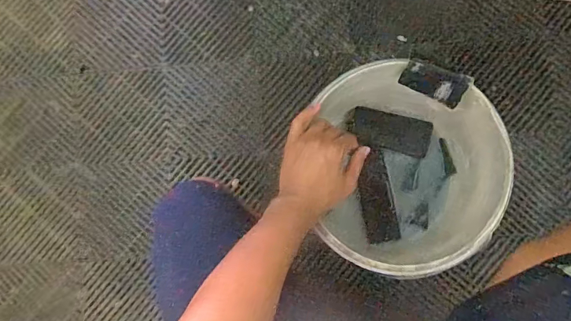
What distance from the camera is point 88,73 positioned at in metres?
0.985

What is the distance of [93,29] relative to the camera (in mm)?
987

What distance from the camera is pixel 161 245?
0.927m

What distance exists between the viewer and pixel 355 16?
0.953 meters

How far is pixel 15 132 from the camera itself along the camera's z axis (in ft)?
3.230

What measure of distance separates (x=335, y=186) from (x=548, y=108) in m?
0.592

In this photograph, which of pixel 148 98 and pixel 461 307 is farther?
pixel 148 98

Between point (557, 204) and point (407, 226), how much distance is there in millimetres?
356

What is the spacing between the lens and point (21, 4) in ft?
3.382

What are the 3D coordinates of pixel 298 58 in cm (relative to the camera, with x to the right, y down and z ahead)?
(2.8, -21.7, 95.2)

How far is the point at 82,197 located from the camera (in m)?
0.955

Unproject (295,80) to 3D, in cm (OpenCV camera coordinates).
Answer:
(2.1, -17.1, 95.4)

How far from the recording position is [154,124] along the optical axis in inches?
37.61

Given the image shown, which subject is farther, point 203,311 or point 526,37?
point 526,37

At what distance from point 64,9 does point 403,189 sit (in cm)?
83.2

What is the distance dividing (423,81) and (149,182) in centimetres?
59.7

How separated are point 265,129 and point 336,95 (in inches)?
10.85

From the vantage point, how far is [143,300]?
3.052ft

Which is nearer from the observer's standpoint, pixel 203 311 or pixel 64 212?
pixel 203 311

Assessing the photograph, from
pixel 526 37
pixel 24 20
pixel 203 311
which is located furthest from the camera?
pixel 24 20

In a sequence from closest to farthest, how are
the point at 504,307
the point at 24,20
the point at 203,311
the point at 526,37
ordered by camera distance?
the point at 203,311
the point at 504,307
the point at 526,37
the point at 24,20

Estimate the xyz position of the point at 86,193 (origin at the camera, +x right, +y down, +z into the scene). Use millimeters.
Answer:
(-425, 72, 955)

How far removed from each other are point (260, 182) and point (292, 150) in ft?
1.129
